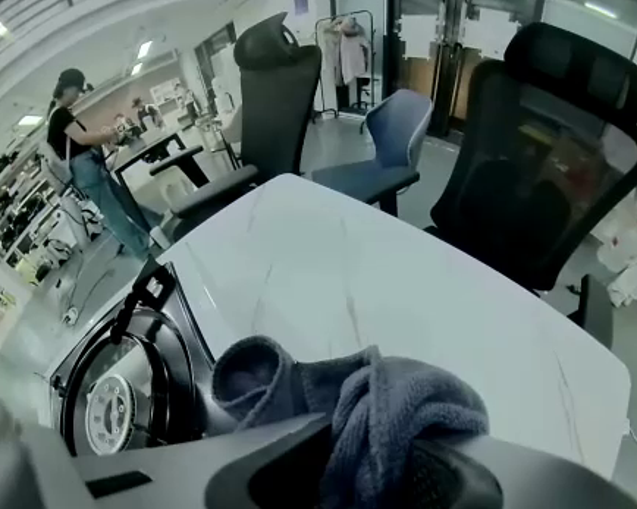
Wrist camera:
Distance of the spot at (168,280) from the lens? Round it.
20cm
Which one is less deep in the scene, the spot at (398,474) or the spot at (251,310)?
the spot at (398,474)
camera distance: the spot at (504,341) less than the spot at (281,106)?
yes
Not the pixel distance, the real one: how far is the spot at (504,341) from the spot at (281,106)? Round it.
87cm
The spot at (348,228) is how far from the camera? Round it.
33cm
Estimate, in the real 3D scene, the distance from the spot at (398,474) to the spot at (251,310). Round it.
23cm
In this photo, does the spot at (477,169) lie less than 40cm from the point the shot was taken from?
no
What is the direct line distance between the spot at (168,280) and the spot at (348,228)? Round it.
24cm
